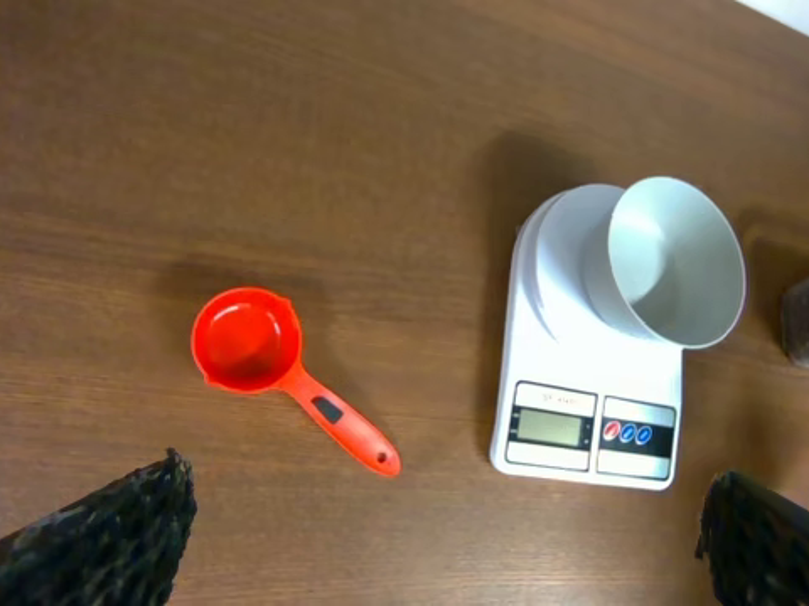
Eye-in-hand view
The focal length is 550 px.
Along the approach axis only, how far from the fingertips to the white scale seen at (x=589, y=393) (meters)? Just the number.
0.254
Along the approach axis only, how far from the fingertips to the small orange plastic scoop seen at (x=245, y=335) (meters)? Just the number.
0.207
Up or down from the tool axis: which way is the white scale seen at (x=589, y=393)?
down
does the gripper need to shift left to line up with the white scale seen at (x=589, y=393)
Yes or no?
No
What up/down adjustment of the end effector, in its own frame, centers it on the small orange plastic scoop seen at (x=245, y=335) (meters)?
0.085 down
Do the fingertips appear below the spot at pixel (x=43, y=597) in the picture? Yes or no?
No
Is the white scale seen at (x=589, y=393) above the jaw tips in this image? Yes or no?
Yes
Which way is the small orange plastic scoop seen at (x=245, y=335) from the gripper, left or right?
left
